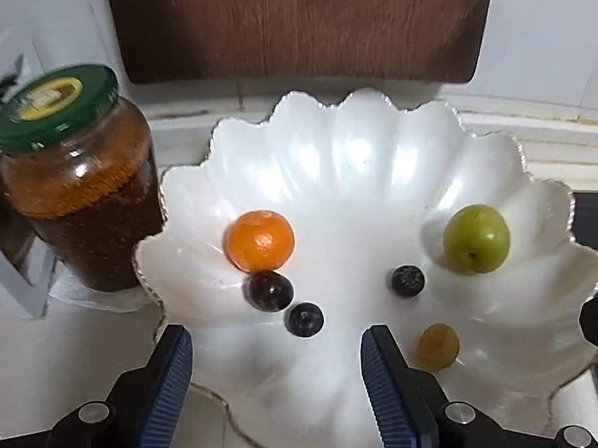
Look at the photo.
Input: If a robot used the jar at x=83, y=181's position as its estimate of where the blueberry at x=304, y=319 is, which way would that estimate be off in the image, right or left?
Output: Left.
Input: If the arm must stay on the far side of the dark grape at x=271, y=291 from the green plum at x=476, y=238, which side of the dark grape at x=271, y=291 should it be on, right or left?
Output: Left.
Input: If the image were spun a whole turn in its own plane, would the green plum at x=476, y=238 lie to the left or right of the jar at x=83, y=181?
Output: Right.
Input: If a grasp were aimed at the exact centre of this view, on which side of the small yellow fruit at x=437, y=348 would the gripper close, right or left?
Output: Left.
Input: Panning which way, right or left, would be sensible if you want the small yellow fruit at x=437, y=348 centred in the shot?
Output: Right.
